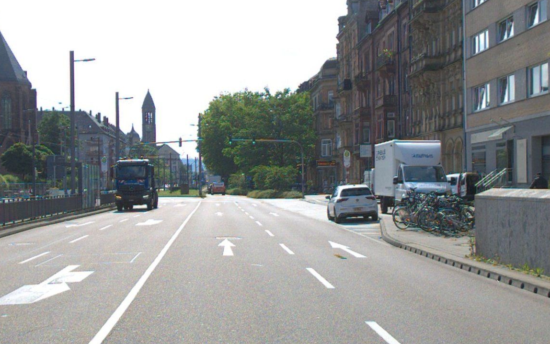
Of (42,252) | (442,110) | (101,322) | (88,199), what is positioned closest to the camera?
(101,322)

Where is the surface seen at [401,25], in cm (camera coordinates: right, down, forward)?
(1091, -1205, 6770)

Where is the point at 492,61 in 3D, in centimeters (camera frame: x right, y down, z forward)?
(1280, -621, 4648)

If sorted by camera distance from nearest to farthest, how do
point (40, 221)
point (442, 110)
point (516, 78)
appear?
point (40, 221) → point (516, 78) → point (442, 110)

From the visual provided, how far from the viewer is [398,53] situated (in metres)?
68.5

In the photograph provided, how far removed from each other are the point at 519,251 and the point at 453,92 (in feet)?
132

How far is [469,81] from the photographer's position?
50462 millimetres

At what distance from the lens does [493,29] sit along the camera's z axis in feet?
154

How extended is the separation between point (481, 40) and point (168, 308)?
42.8m

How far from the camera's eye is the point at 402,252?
1936 cm

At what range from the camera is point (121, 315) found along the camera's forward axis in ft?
31.2

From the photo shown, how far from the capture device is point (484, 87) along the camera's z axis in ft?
157

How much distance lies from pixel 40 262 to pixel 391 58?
56.7 meters

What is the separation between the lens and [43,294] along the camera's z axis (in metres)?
11.6

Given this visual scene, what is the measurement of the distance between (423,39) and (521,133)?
19214mm

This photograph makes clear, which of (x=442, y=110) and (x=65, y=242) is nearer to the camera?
(x=65, y=242)

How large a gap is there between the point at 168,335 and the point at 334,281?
5411 millimetres

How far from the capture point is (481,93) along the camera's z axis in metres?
49.1

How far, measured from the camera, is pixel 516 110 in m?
43.2

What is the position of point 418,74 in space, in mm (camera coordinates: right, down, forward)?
(10554, -6832, 58150)

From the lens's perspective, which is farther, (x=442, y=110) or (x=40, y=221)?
(x=442, y=110)

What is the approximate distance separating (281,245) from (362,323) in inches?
469
